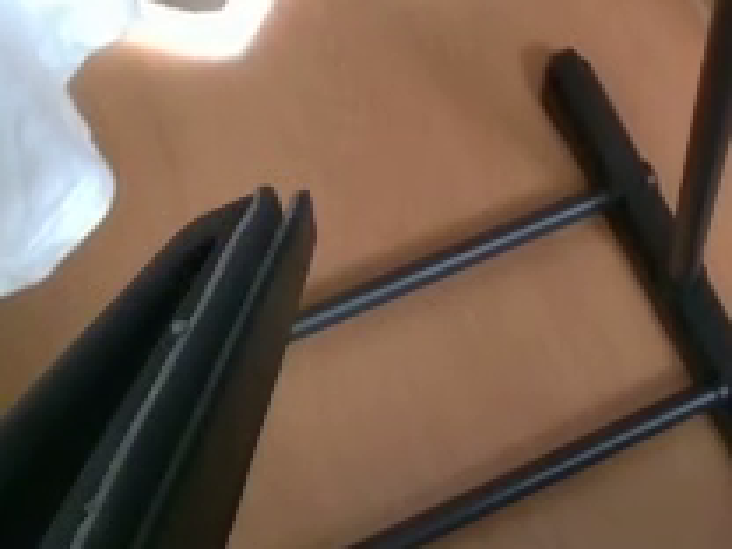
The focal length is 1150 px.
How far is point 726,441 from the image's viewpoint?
75.2cm

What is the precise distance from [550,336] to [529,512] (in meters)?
0.13

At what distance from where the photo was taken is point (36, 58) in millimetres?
496

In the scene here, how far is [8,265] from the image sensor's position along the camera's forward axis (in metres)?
0.52

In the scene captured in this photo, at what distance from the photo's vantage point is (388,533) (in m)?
0.76

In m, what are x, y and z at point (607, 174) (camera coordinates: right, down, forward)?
(0.175, -0.074, 0.823)

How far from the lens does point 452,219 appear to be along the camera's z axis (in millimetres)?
859

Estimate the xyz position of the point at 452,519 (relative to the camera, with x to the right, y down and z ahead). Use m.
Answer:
(0.057, 0.158, 0.752)

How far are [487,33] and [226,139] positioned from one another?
8.56 inches

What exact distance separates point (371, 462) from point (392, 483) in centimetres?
2.1

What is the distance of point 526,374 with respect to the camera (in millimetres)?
799

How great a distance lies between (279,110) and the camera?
0.92m

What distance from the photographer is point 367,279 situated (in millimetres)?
831

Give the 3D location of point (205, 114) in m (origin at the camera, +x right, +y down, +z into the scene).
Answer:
(-0.116, -0.123, 0.931)

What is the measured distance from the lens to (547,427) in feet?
2.56

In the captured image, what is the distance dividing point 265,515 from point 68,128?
1.172 feet

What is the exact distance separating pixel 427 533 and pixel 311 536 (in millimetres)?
79

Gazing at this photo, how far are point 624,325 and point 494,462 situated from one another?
0.13 metres
